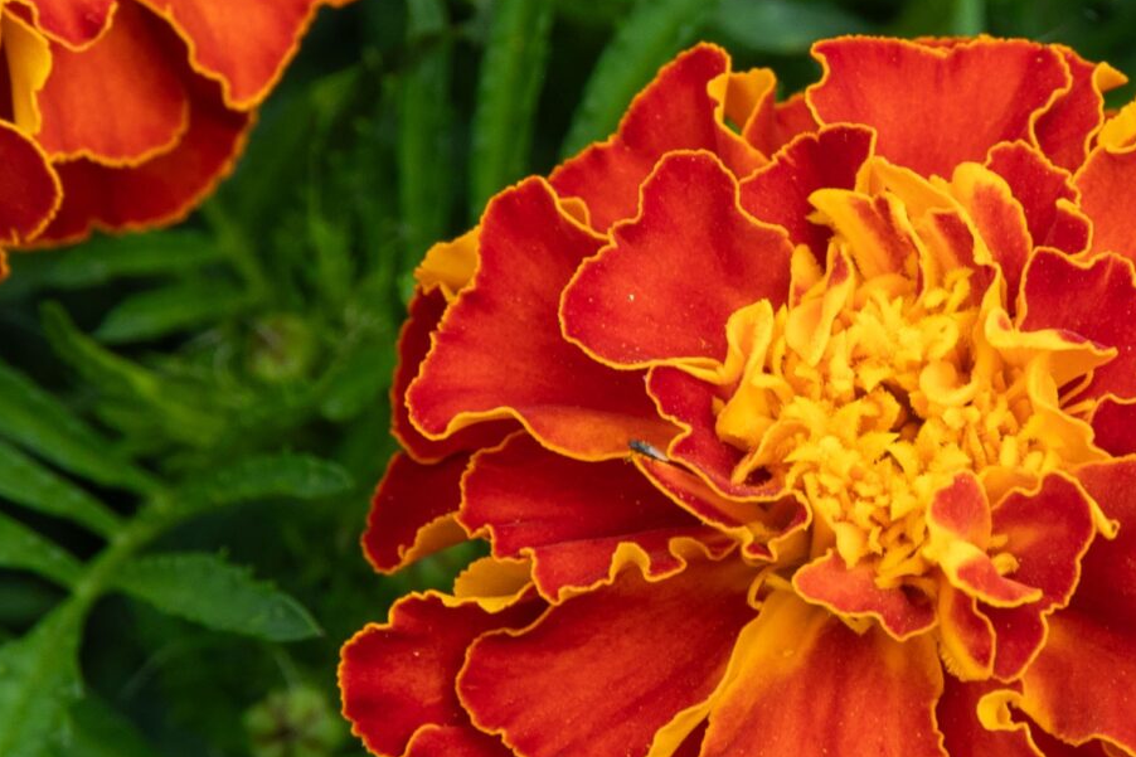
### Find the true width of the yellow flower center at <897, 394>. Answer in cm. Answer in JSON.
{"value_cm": 1.6}

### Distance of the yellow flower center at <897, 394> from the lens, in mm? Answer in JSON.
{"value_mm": 209}

